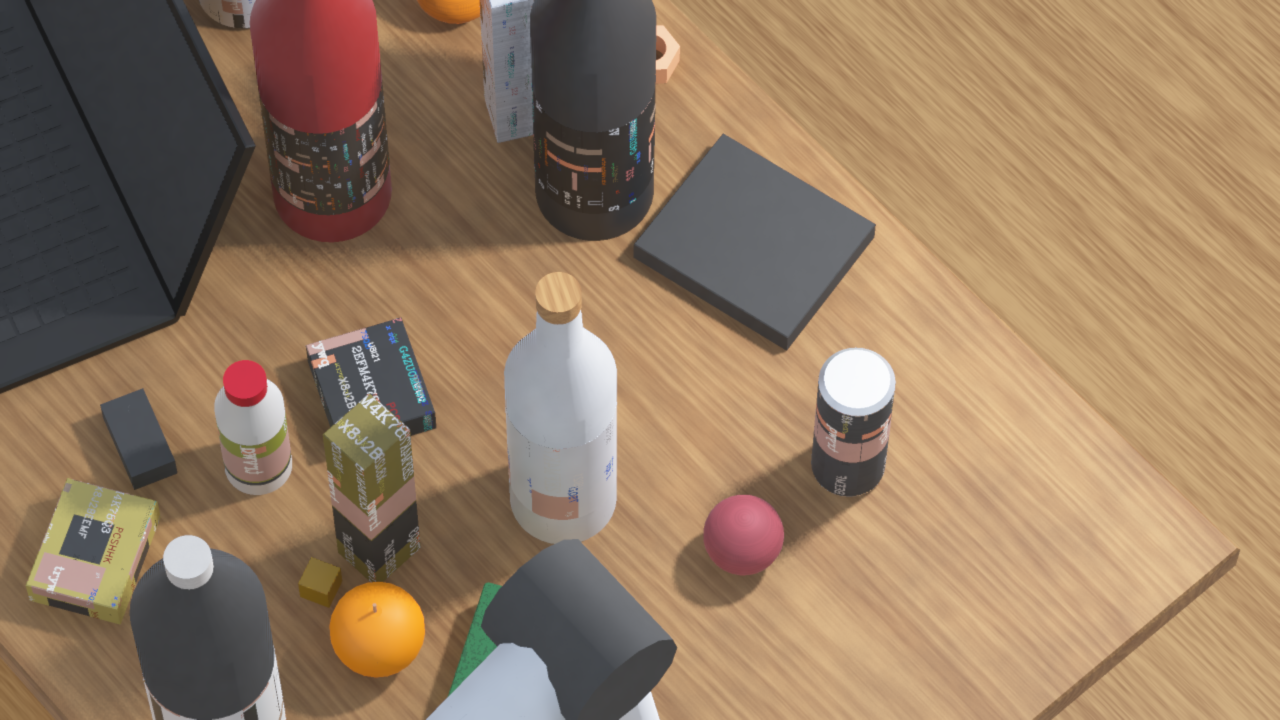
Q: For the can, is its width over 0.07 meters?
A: No
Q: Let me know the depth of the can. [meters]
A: About 2.99 meters from the camera.
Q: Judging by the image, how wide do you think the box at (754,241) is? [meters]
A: Maybe 0.14 meters.
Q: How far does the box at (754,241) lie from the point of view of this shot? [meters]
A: About 3.17 meters.
